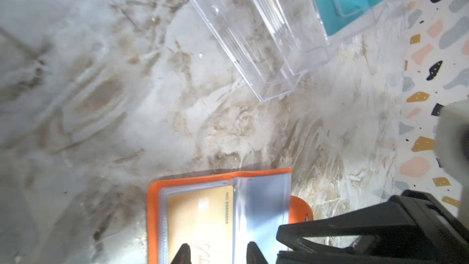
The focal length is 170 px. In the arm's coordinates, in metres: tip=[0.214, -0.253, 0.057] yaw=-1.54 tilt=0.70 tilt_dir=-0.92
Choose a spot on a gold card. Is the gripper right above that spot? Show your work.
Gold card: at (202, 220)
Spot straight below the gripper: (186, 226)
Offset right in the image ≈ 0.013 m
Offset up in the image ≈ 0.002 m
Image right, in the arm's axes = (cos(yaw), sin(yaw)) = (cos(-1.54), sin(-1.54)) = (0.031, -1.000)
Image up, in the arm's axes = (-sin(yaw), cos(yaw)) = (1.000, 0.031)
Move = offset right × image right + offset up × image up = 0.013 × (0.031, -1.000) + 0.002 × (1.000, 0.031) = (0.002, -0.013) m
New position = tip + move = (0.214, -0.253) + (0.002, -0.013) = (0.216, -0.266) m
Distance to move = √(0.002² + (-0.013)²) = 0.013 m
Lined up (within 0.02 m)? 0.013 < 0.02, so yes
